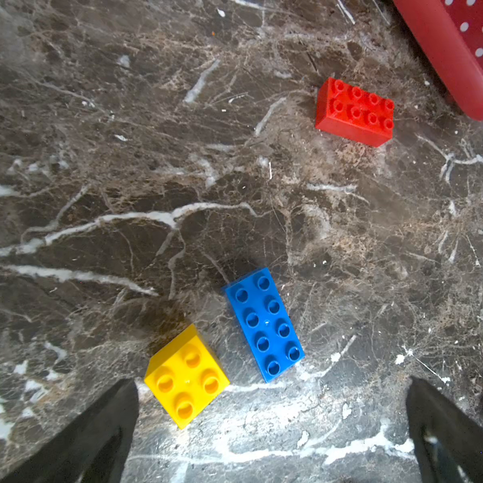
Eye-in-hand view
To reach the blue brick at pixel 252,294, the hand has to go left.
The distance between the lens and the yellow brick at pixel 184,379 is 14.0 cm.
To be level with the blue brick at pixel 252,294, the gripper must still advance 8.0 cm.
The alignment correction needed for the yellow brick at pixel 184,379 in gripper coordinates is 4.5 cm left and 3.4 cm down.
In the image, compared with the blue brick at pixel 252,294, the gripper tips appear lower.
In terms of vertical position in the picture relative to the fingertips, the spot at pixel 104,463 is further down.
